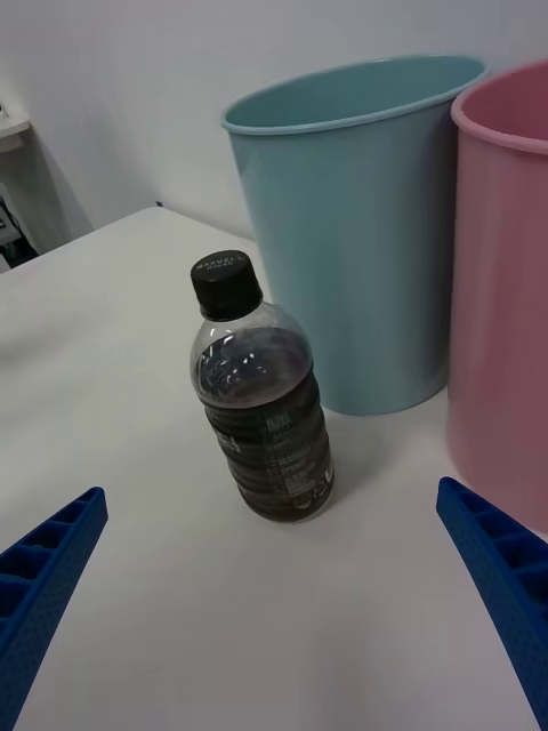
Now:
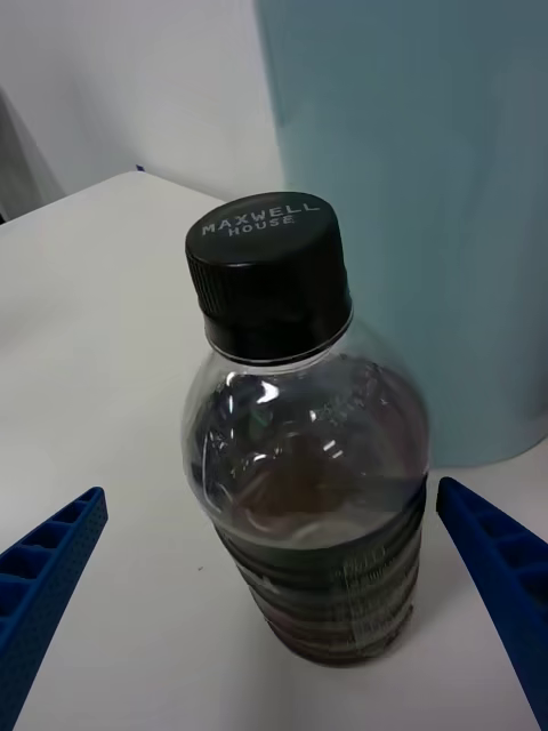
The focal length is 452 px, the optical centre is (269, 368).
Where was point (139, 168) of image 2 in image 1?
[158, 203]
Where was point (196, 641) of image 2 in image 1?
[199, 516]
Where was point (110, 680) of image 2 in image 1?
[146, 537]
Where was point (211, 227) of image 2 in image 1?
[201, 266]
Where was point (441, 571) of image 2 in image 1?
[354, 473]
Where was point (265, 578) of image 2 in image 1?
[231, 438]
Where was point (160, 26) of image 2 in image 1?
[176, 101]
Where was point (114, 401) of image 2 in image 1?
[143, 380]
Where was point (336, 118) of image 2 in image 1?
[271, 203]
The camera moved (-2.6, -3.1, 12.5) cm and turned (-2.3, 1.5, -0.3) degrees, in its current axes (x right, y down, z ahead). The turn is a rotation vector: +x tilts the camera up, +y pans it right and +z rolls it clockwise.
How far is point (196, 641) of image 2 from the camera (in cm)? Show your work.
Same point in image 1: (199, 516)
Lens distortion: small
Corrected for the turn = (199, 516) rotated by (2.3, -1.5, 0.3) degrees = (187, 496)
Disparity in y = 496 − 641 = -145 px
Pixels from centre = 496 − 368 = 128 px
Depth = (focal length × move down − pixels from centre × move ahead) / disparity = (452 × (-3.1) − 128 × 12.5) / (-145) = (-1401.2 − 1600) / (-145) = -3001.2 / (-145) = 20.7 cm
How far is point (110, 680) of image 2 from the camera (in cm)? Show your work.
Same point in image 1: (146, 537)
Lens distortion: small
Corrected for the turn = (146, 537) rotated by (2.3, -1.5, 0.3) degrees = (134, 517)
Disparity in y = 517 − 680 = -163 px
Pixels from centre = 517 − 368 = 149 px
Depth = (focal length × move down − pixels from centre × move ahead) / disparity = (452 × (-3.1) − 149 × 12.5) / (-163) = (-1401.2 − 1862.5) / (-163) = -3263.7 / (-163) = 20.0 cm
